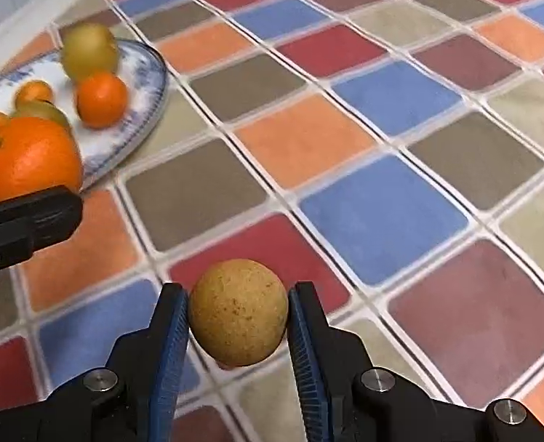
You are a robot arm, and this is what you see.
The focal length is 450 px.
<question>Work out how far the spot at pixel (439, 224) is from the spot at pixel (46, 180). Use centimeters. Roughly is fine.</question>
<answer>about 18cm</answer>
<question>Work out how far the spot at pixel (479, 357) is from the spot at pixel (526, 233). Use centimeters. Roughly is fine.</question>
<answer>about 7cm</answer>
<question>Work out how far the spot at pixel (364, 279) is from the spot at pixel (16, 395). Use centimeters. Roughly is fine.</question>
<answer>about 18cm</answer>
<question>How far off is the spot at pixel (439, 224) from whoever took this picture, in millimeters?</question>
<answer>about 219mm</answer>
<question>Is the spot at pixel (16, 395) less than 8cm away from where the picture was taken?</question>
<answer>no</answer>
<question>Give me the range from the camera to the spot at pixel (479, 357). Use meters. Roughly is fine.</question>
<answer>about 0.17m</answer>
